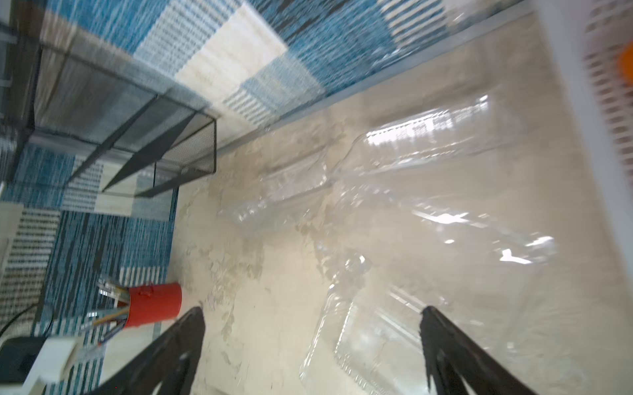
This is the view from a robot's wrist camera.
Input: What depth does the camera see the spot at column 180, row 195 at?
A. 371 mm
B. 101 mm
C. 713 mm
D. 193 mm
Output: C. 713 mm
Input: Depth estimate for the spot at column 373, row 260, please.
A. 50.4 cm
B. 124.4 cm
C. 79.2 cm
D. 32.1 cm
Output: D. 32.1 cm
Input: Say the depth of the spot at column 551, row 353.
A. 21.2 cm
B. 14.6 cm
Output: A. 21.2 cm
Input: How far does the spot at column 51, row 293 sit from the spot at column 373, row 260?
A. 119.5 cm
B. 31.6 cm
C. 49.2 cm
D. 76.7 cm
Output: D. 76.7 cm
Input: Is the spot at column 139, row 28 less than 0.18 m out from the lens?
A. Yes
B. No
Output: B. No
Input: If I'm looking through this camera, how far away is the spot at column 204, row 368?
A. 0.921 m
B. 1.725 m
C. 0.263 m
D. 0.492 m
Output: D. 0.492 m
